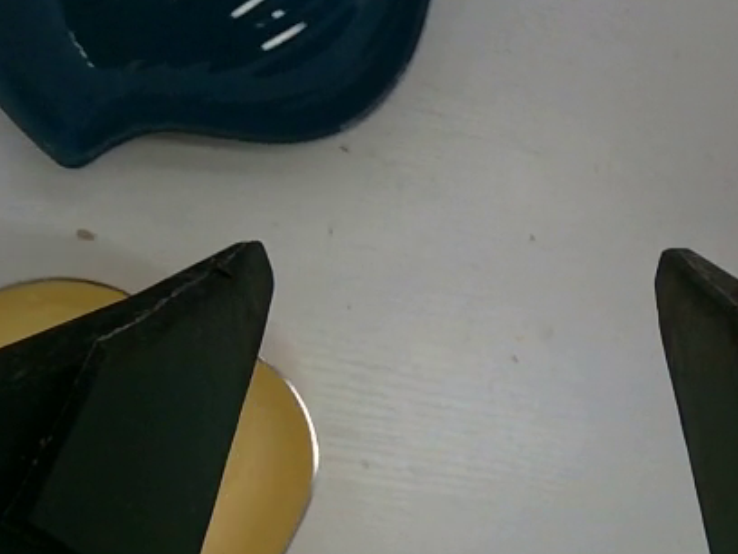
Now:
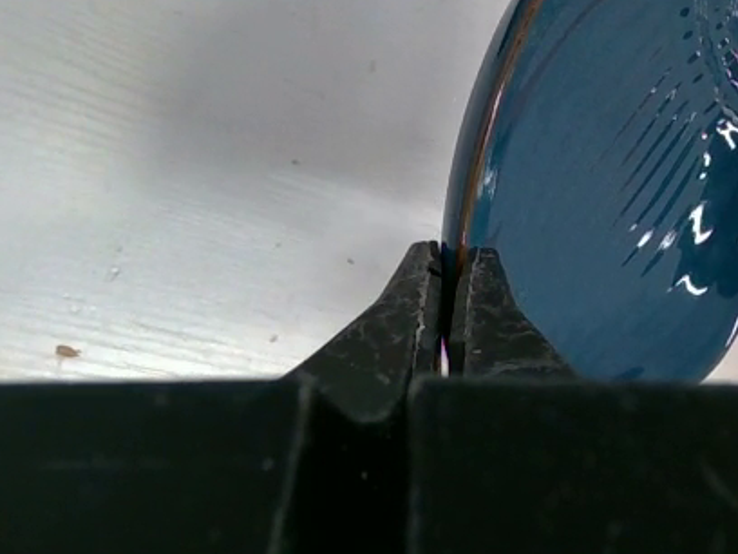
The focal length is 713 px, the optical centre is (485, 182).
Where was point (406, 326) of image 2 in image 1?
on the gripper
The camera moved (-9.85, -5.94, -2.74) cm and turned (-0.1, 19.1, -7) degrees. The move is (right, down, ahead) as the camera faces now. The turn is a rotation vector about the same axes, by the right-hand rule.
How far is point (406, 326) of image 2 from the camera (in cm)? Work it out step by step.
Same point in image 1: it moves with the camera, so can't triangulate
Depth ≈ 9.8 cm
